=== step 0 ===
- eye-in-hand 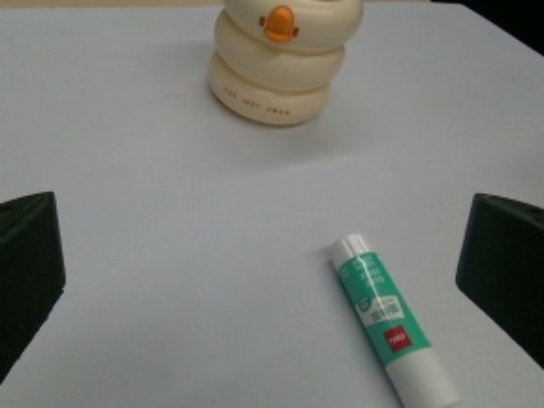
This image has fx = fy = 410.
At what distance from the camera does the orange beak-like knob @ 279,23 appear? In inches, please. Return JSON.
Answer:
{"answer_in": 10.3}
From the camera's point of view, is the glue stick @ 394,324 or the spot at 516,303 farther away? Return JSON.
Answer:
{"answer": "glue stick @ 394,324"}
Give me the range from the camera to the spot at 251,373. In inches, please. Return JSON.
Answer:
{"answer_in": 7.8}
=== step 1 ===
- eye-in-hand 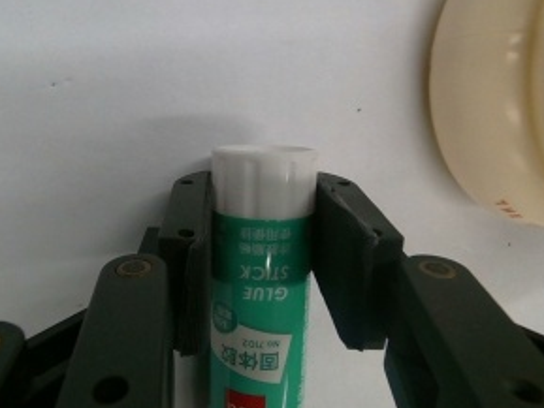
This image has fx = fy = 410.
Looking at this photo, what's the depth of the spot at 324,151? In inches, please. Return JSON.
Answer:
{"answer_in": 4.9}
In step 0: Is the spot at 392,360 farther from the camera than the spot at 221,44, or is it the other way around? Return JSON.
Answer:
{"answer": "spot at 221,44"}
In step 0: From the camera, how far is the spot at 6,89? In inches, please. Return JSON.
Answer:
{"answer_in": 10.9}
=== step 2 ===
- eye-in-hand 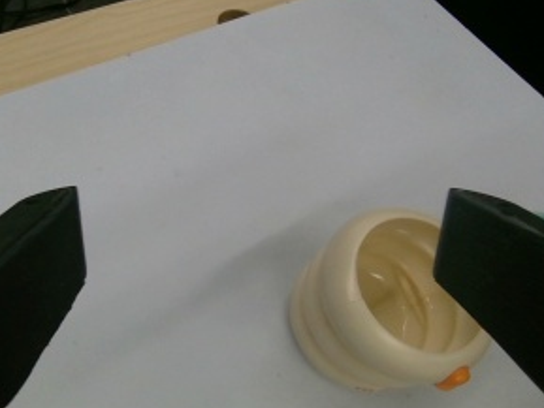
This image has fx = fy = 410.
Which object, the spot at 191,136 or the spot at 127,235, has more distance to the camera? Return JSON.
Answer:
{"answer": "spot at 191,136"}
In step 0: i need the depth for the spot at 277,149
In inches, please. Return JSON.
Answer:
{"answer_in": 12.3}
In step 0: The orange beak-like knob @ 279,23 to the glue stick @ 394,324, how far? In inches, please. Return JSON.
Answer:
{"answer_in": 7.5}
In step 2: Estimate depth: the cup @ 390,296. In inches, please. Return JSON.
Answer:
{"answer_in": 13.0}
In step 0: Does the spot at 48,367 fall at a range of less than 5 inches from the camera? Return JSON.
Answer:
{"answer": false}
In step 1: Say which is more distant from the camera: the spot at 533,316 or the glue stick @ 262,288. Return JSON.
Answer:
{"answer": "spot at 533,316"}
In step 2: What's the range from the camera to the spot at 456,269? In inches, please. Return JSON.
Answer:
{"answer_in": 3.9}
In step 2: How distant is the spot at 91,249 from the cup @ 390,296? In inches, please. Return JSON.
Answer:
{"answer_in": 9.2}
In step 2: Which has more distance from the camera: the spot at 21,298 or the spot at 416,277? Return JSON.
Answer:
{"answer": "spot at 416,277"}
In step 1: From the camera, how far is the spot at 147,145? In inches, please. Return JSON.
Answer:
{"answer_in": 3.9}
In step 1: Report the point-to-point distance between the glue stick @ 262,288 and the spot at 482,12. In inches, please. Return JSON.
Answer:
{"answer_in": 3.9}
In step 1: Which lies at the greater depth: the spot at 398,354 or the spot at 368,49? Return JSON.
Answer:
{"answer": "spot at 368,49"}
